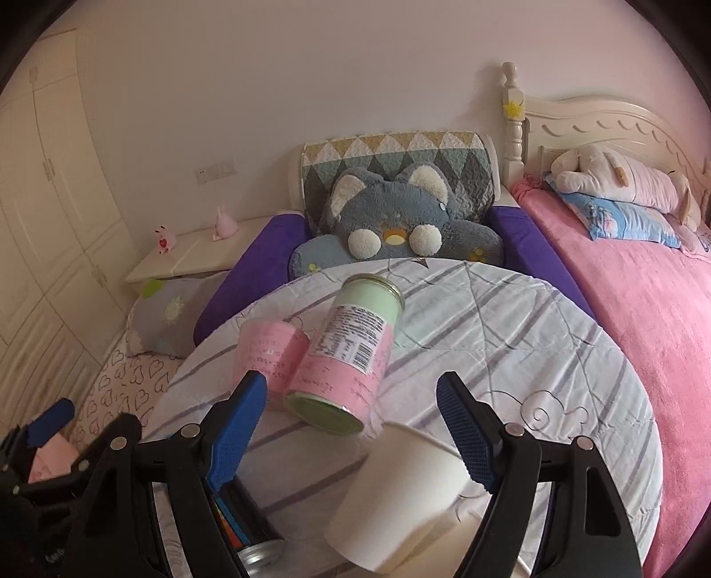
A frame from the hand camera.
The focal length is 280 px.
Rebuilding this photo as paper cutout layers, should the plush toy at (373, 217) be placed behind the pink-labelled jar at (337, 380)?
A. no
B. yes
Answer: B
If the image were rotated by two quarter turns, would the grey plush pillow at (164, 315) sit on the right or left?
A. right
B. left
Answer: A
